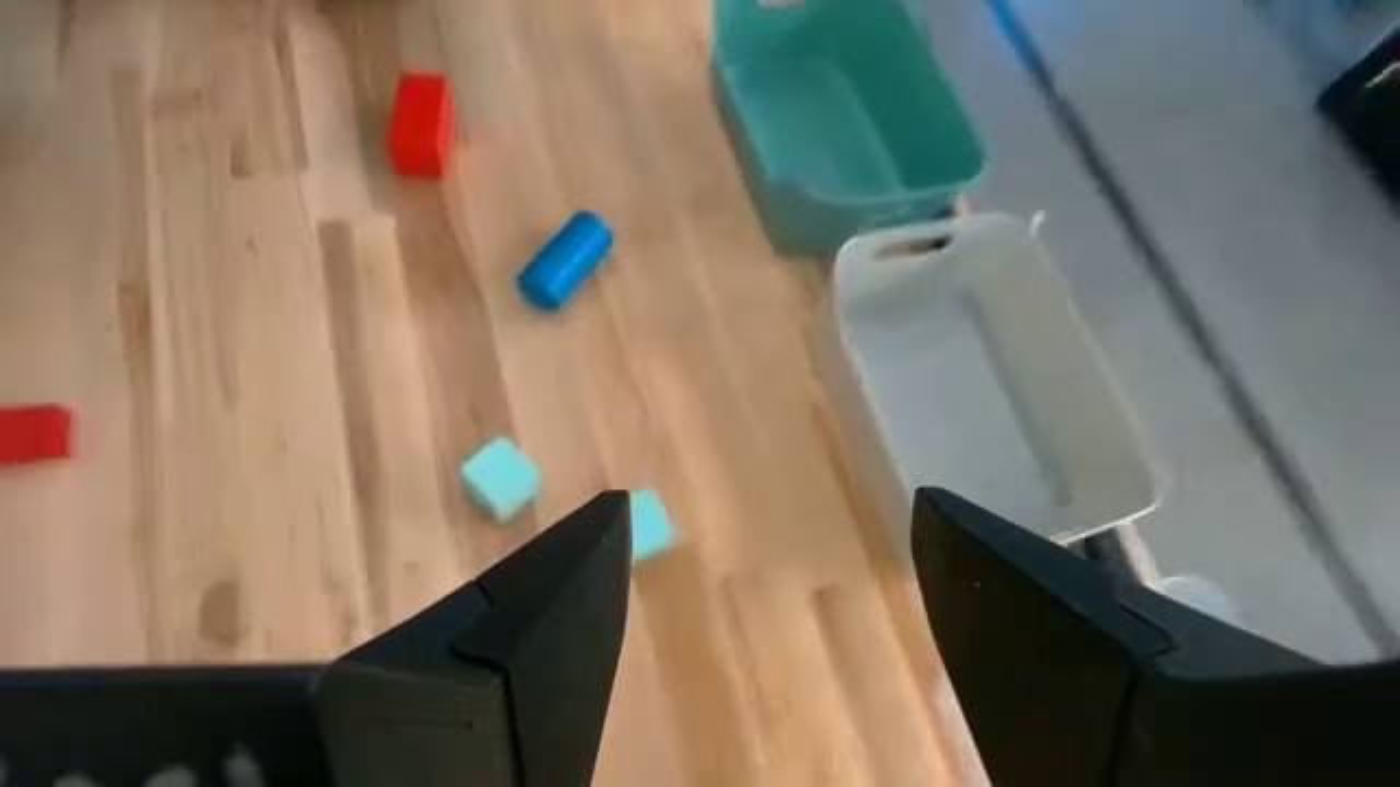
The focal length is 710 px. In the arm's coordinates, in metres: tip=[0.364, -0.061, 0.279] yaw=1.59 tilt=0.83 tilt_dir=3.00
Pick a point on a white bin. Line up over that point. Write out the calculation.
White bin: pixel (978, 405)
Spot straight below the gripper: (635, 671)
Error right in the image ≈ 0.221 m
Error up in the image ≈ 0.172 m
Image right, in the arm's axes = (cos(yaw), sin(yaw)) = (cos(1.59), sin(1.59)) = (-0.019, 1.000)
Image up, in the arm's axes = (-sin(yaw), cos(yaw)) = (-1.000, -0.019)
Move = error right × image right + error up × image up = 0.221 × (-0.019, 1.000) + 0.172 × (-1.000, -0.019) = (-0.176, 0.218) m
New position = tip + move = (0.364, -0.061) + (-0.176, 0.218) = (0.188, 0.157) m
Length of the move = √((-0.176)² + 0.218²) = 0.280 m
Lined up before moving (within 0.02 m)? 0.280 ≥ 0.02, so no
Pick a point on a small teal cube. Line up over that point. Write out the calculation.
Small teal cube: pixel (497, 471)
Spot straight below the gripper: (635, 671)
Error right in the image ≈ -0.078 m
Error up in the image ≈ 0.093 m
Image right, in the arm's axes = (cos(yaw), sin(yaw)) = (cos(1.59), sin(1.59)) = (-0.019, 1.000)
Image up, in the arm's axes = (-sin(yaw), cos(yaw)) = (-1.000, -0.019)
Move = error right × image right + error up × image up = -0.078 × (-0.019, 1.000) + 0.093 × (-1.000, -0.019) = (-0.092, -0.080) m
New position = tip + move = (0.364, -0.061) + (-0.092, -0.080) = (0.272, -0.141) m
Length of the move = √((-0.092)² + (-0.080)²) = 0.122 m
Lined up before moving (within 0.02 m)? 0.122 ≥ 0.02, so no
